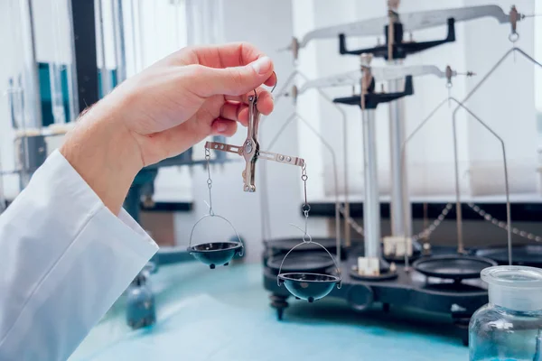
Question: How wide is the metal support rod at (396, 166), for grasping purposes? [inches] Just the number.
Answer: 0.9

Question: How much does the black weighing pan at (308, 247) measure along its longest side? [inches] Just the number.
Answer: 5.1

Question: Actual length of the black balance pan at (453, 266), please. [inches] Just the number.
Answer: 4.6

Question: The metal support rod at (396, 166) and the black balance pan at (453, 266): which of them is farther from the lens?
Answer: metal support rod

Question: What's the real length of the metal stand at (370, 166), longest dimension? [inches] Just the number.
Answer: 12.7

